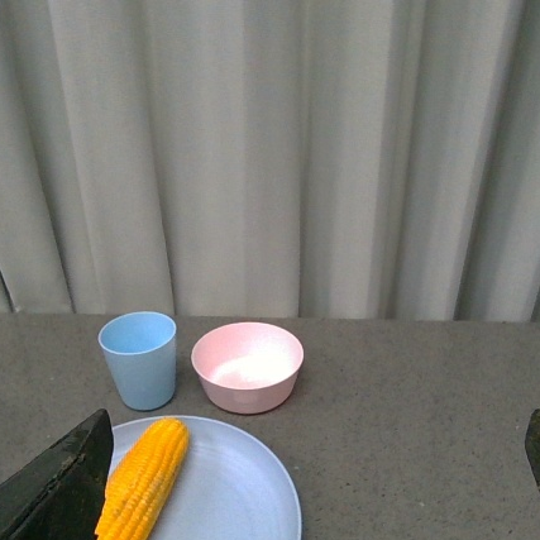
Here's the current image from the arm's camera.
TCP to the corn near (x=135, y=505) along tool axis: 17.4 cm.
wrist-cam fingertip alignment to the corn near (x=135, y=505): 10.7 cm to the left and 24.3 cm down.
